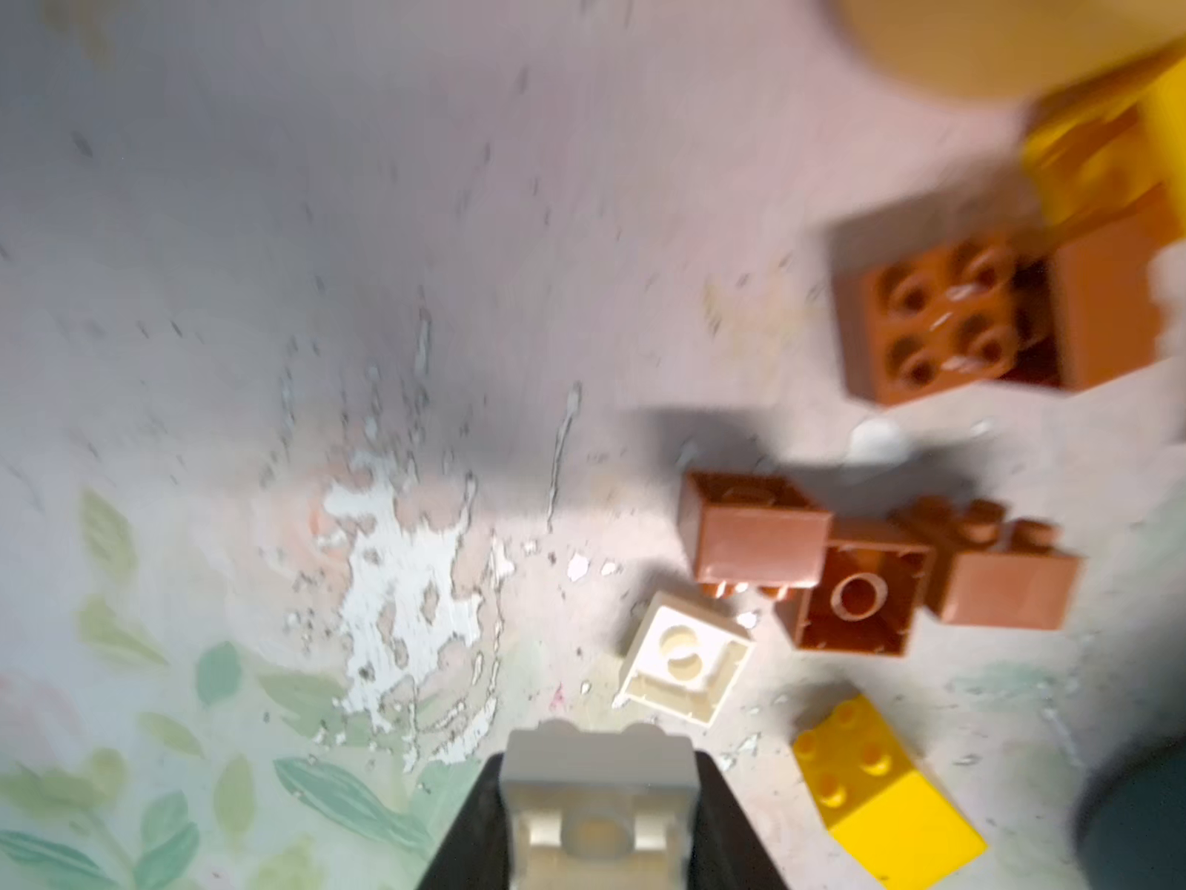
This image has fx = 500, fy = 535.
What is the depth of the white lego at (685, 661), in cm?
15.6
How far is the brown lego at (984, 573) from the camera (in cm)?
13.3
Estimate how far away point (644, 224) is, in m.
0.13
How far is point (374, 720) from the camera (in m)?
0.17
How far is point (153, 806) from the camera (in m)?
0.19
